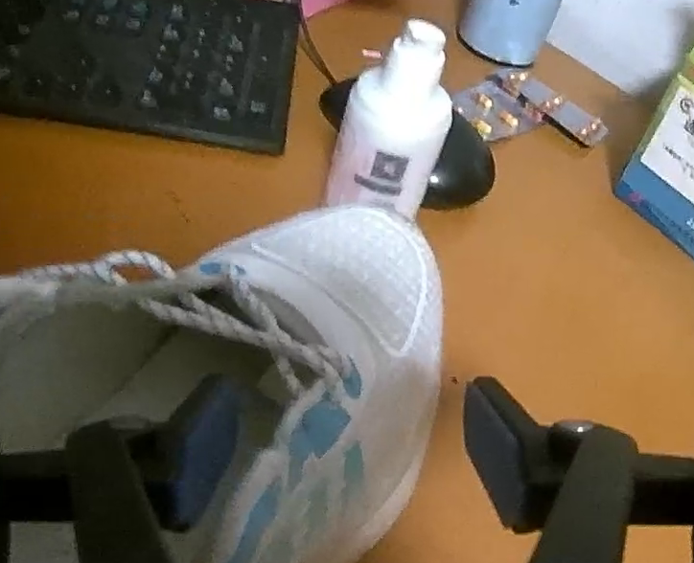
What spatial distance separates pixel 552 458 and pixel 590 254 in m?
0.297

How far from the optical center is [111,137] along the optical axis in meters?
0.353

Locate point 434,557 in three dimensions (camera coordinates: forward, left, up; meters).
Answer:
(0.245, -0.031, -0.100)

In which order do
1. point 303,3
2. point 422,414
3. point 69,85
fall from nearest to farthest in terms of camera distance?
point 422,414 < point 69,85 < point 303,3

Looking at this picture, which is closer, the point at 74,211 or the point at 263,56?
the point at 74,211

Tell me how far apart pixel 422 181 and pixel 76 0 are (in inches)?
9.41

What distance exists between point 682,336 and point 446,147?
16.0 centimetres

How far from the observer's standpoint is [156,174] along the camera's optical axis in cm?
34.2

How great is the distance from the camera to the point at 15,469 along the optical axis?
84 mm

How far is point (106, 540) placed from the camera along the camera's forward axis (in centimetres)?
6.7

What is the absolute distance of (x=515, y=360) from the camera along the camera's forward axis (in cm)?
31.4

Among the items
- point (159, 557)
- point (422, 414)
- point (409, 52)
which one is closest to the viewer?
point (159, 557)

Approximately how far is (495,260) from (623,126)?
0.656 ft

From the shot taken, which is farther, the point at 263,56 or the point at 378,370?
the point at 263,56

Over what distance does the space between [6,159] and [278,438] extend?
24.4 centimetres

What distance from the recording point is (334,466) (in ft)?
0.630

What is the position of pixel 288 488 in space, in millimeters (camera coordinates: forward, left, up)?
(165, 14, -49)

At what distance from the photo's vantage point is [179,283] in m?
0.198

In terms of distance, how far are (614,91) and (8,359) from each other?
48.1 cm

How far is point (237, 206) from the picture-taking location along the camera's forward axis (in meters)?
0.340

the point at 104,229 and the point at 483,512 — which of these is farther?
the point at 104,229

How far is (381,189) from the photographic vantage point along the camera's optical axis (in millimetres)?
308

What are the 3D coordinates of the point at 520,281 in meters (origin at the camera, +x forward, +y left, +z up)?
(0.349, -0.086, 0.000)
